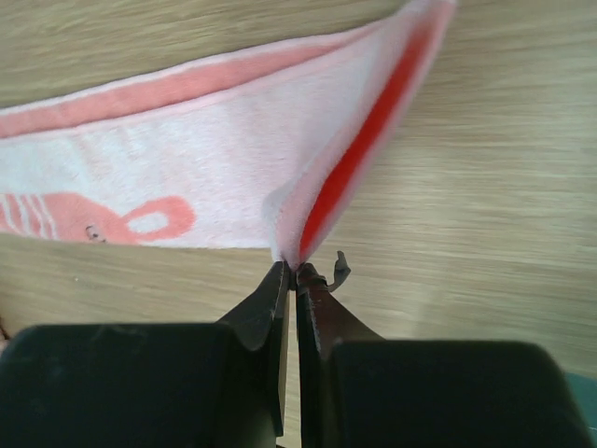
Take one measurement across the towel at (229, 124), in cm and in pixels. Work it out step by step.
True size ≈ 13.5 cm
Edge pixels: (211, 57), (262, 247)
Apparent size = √((262 − 211)² + (247 − 57)²) = 197 px
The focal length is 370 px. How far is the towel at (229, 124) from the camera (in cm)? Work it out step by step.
Distance from the camera = focal length × true size / apparent size = 370 × 13.5 / 197 = 25.4 cm
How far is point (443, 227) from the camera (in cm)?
21.8
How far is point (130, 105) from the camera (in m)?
0.260
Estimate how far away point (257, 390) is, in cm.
6.3
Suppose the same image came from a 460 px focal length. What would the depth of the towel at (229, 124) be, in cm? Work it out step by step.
Distance from the camera = focal length × true size / apparent size = 460 × 13.5 / 197 = 31.5 cm
